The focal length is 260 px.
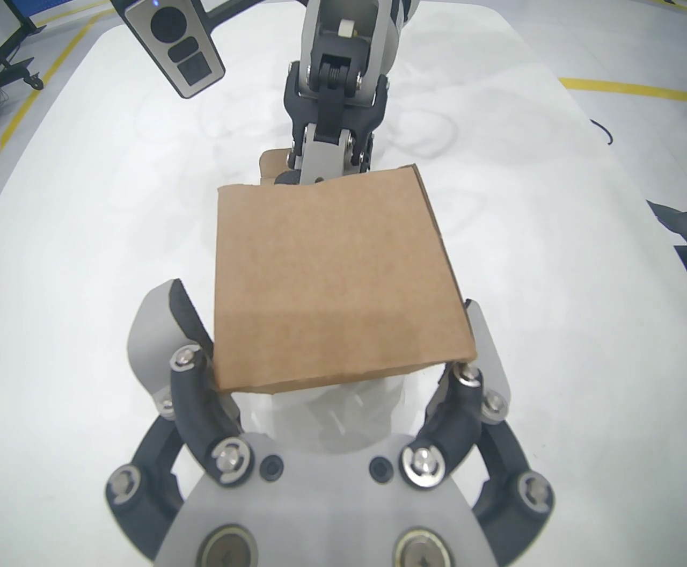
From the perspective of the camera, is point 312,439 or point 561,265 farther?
point 561,265

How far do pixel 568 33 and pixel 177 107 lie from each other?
2421 millimetres

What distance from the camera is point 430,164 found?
21.2cm

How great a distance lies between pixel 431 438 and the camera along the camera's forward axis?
0.065 m

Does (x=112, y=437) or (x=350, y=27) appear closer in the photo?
(x=350, y=27)

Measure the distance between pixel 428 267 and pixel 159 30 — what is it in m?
0.164

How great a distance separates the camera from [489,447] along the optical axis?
0.074 metres

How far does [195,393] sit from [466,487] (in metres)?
0.141

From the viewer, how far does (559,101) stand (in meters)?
0.254

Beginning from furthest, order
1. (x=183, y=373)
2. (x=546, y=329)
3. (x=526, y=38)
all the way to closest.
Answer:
(x=526, y=38) > (x=546, y=329) > (x=183, y=373)

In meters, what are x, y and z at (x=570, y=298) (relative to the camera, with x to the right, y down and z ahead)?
(0.163, 0.007, 0.164)

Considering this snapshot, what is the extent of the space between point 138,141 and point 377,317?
288 mm

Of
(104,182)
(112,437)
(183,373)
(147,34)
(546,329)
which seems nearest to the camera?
(183,373)

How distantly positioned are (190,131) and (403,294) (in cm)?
26.3

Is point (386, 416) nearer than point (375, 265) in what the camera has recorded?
No

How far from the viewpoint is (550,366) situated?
147 mm

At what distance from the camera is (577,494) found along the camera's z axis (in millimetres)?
119

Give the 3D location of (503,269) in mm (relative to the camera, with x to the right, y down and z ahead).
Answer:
(120, -13, 173)

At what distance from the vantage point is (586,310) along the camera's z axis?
0.526 feet

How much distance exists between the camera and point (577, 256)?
177mm

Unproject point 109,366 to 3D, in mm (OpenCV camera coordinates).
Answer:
(-134, 48, 151)

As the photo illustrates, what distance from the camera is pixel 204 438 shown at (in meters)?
0.062

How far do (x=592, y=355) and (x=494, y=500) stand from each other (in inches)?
5.88
